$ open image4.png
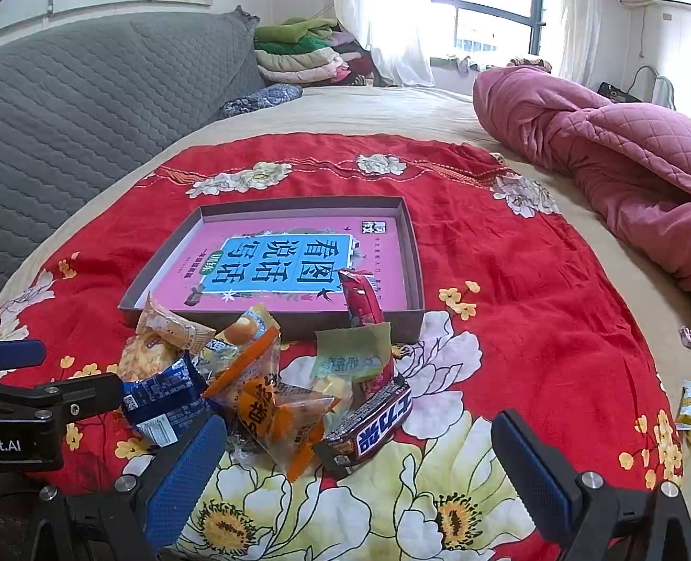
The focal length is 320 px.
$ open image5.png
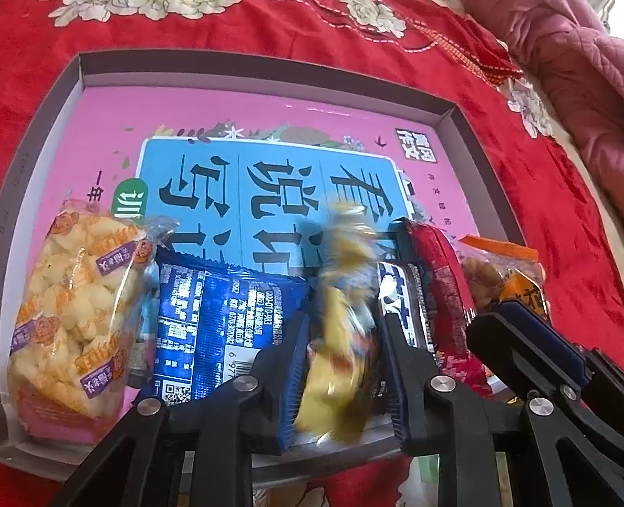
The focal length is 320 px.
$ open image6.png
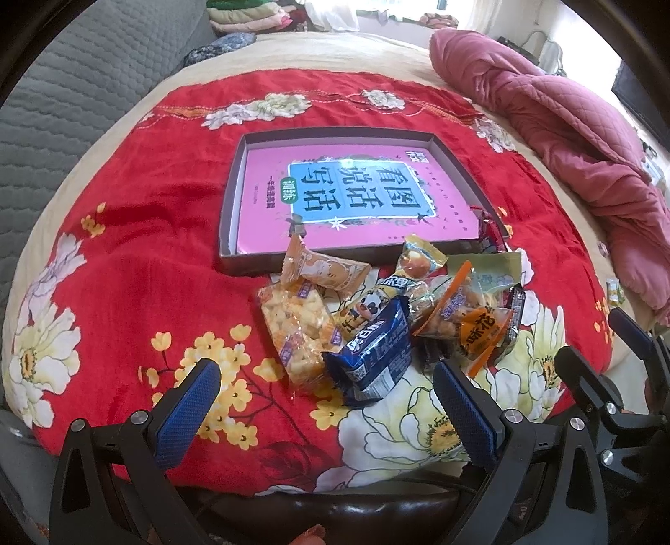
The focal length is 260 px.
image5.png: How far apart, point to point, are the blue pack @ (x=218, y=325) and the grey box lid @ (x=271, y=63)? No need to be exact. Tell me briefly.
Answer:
Estimated: 170 mm.
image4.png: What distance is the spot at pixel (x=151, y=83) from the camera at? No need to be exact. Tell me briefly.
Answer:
807 mm, roughly.
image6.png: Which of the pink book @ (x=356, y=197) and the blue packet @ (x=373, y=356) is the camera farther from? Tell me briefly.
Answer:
The pink book is the more distant one.
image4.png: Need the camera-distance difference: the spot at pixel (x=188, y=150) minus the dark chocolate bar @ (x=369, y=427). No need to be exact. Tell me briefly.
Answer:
The gap is 567 mm.
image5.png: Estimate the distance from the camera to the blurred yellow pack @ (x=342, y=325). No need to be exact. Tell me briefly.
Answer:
Approximately 110 mm.
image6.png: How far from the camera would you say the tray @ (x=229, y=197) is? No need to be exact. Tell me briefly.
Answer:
Maybe 247 mm.
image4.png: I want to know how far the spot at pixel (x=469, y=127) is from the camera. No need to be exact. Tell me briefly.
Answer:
Approximately 910 mm.
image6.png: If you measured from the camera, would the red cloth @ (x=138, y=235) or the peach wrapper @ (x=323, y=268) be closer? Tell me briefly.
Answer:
I'd say the peach wrapper.
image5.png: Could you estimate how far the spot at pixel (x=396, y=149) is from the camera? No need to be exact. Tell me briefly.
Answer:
The spot at pixel (x=396, y=149) sits about 227 mm away.
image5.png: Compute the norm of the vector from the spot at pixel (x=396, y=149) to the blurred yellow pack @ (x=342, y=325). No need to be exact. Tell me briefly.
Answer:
Around 164 mm.
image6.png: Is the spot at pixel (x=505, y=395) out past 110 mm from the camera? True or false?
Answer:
True.
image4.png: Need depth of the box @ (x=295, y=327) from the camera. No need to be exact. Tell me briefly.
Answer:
Its depth is about 264 mm.
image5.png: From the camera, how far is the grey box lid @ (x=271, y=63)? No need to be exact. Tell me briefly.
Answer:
Maybe 190 mm.
